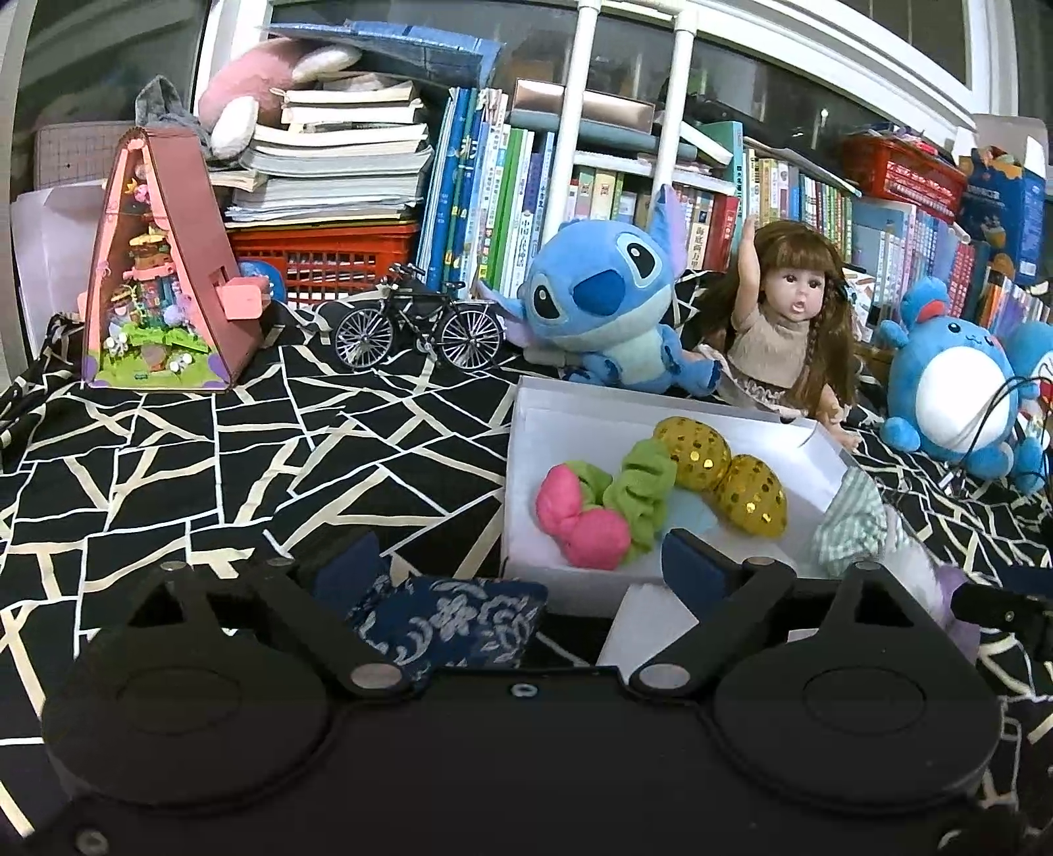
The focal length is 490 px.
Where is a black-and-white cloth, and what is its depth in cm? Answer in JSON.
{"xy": [115, 482], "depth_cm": 24.4}
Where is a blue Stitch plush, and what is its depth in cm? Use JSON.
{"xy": [593, 298], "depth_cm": 41.3}
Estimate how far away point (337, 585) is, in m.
0.106
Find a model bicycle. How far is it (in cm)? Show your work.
Location: (455, 331)
Endpoints: (345, 316), (496, 317)
Span in pixels = √((496 - 345)² + (317 - 316)²) = 151 px
True span ≈ 15.1 cm
Distance from the camera = focal length · true span / span in pixels = 490 · 15.1 / 151 = 49.0 cm
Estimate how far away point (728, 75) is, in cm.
62.4
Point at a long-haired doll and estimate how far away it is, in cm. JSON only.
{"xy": [776, 316], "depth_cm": 46.1}
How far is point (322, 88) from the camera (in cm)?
43.4
